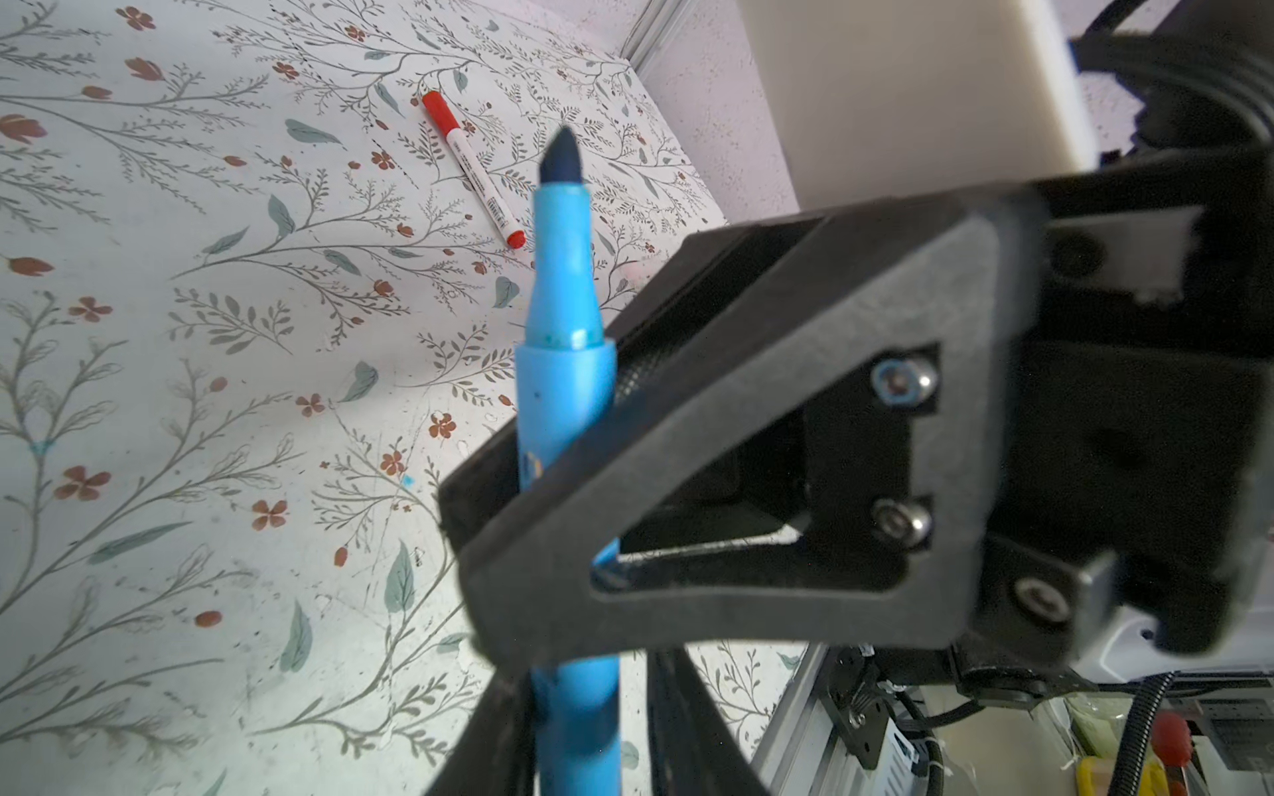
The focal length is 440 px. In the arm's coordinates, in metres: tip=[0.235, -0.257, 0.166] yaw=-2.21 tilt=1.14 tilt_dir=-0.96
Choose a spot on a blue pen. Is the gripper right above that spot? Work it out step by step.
Blue pen: at (572, 747)
Going straight down, the gripper lands at: (596, 650)
Offset right in the image ≈ -0.011 m
Offset up in the image ≈ -0.014 m
Image right, in the arm's axes = (cos(yaw), sin(yaw)) = (cos(-2.21), sin(-2.21)) = (-0.597, -0.803)
Image up, in the arm's axes = (-sin(yaw), cos(yaw)) = (0.803, -0.597)
Move = offset right × image right + offset up × image up = -0.011 × (-0.597, -0.803) + (-0.014) × (0.803, -0.597) = (-0.005, 0.017) m
New position = tip + move = (0.235, -0.257) + (-0.005, 0.017) = (0.230, -0.240) m
Length of the move = √((-0.005)² + 0.017²) = 0.018 m
Lined up (within 0.02 m)? 0.018 < 0.02, so yes
